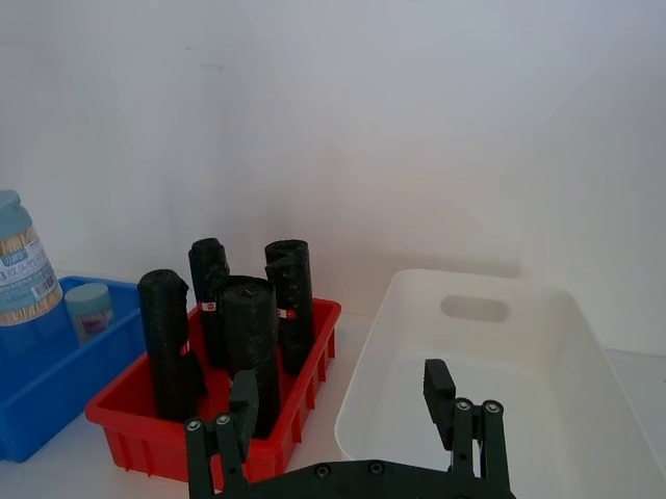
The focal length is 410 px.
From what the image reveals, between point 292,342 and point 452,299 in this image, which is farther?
point 452,299

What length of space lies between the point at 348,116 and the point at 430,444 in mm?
384

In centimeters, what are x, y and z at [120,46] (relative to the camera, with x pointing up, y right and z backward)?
(28.4, -29.4, -56.5)

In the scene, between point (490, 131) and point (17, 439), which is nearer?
point (17, 439)

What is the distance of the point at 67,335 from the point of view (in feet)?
1.869

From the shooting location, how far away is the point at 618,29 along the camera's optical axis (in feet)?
1.333

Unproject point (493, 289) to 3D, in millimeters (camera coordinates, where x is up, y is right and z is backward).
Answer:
(-46, 190, -478)

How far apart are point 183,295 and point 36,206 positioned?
1.747 feet

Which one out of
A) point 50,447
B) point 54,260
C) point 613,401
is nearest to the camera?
point 613,401

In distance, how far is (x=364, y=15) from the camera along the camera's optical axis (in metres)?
0.468

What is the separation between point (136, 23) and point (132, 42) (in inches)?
0.99

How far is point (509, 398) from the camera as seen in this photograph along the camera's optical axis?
0.441 m

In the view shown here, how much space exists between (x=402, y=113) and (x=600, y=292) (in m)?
0.334

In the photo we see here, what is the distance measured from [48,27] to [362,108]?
47.2cm

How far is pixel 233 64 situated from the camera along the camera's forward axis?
1.748 feet

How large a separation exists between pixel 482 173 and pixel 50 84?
643mm

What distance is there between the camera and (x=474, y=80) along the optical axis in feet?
1.513

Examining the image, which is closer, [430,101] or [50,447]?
[50,447]

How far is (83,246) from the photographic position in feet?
2.392

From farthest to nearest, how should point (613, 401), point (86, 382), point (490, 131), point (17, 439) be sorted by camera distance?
point (490, 131), point (86, 382), point (17, 439), point (613, 401)

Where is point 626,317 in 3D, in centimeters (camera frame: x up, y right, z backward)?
(-8.6, 37.3, -51.2)

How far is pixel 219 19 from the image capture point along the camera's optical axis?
1.690 feet

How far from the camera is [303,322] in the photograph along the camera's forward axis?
1.509 feet
